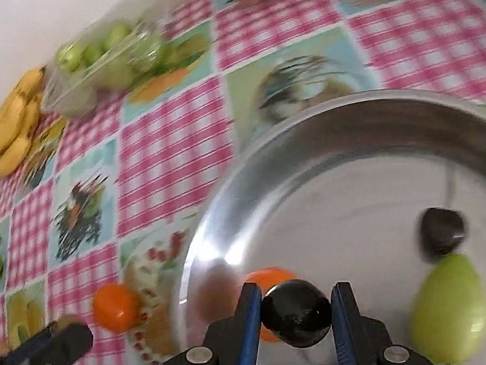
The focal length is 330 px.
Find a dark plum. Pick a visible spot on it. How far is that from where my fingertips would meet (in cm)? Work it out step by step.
Where the fingertips would meet: pixel (294, 298), depth ≈ 12.9 cm
Dark plum: pixel (296, 313), depth ≈ 11.3 cm
Ahead = object depth − fingertip depth = 11.3 − 12.9 = -1.6 cm
Right of the fingertips ≈ 0.0 cm
Down from the fingertips ≈ 0.1 cm
Distance = √(ahead² + right² + down²) = √((-1.6)² + 0.0² + 0.1²) = 1.6 cm
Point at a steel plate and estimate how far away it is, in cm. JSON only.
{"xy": [347, 138], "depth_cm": 20.3}
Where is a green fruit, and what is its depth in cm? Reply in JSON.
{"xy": [451, 310], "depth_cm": 13.1}
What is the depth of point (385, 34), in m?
0.240
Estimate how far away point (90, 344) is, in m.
0.154
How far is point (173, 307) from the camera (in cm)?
17.9
